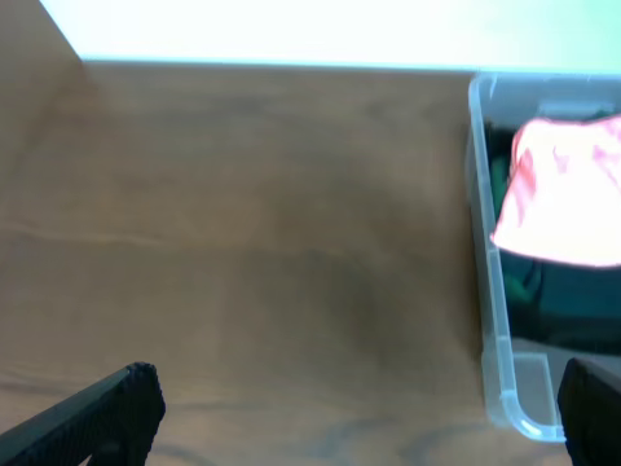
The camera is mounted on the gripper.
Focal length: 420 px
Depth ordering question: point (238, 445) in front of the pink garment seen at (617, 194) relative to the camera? no
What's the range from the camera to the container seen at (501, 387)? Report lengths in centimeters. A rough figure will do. Around 32 centimeters.
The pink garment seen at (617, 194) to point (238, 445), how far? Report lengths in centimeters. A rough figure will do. That's roughly 43 centimeters.
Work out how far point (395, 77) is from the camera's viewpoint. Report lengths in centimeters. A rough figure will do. Around 67 centimeters.
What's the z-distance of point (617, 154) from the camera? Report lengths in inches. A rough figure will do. Looks like 14 inches.
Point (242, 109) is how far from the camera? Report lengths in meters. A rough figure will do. That's 0.68 meters.
